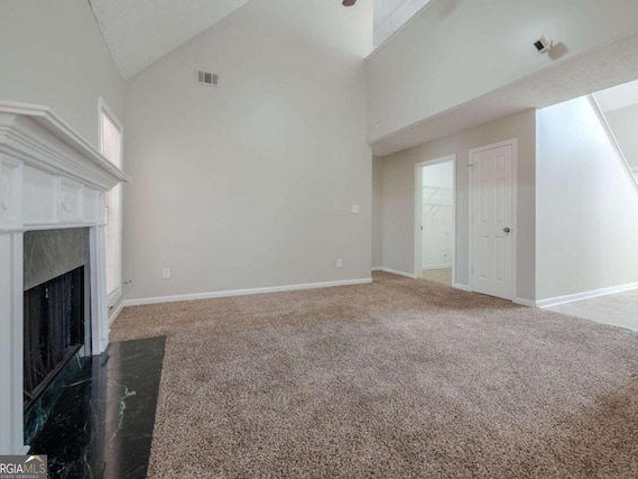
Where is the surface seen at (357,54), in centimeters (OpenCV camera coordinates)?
(61, -290, 483)

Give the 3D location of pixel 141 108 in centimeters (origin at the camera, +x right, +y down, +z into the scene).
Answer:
(-204, -152, 370)

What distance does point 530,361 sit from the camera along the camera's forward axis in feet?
6.90

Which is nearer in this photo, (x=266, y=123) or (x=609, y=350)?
(x=609, y=350)

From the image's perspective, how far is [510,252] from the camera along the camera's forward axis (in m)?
3.70

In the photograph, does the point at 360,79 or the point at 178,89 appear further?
the point at 360,79

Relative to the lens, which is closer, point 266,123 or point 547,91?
point 547,91

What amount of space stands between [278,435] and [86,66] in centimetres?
283

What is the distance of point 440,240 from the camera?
6.65 m

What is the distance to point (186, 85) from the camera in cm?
387

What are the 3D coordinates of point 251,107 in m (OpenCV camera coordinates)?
(-0.89, -1.78, 4.21)

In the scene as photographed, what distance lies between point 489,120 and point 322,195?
2.45 m

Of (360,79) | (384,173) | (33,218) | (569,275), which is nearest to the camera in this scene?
(33,218)

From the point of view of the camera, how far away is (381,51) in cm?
457

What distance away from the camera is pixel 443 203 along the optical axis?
6607mm

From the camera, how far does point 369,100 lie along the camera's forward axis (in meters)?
4.88

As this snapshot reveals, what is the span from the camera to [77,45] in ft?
7.17

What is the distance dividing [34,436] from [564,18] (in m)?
4.24

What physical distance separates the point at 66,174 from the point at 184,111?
2.55 m

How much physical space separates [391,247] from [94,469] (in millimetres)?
5351

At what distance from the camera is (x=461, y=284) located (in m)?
4.48

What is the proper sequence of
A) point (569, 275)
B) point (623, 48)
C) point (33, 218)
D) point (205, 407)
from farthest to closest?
point (569, 275), point (623, 48), point (205, 407), point (33, 218)

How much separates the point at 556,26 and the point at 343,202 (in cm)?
309
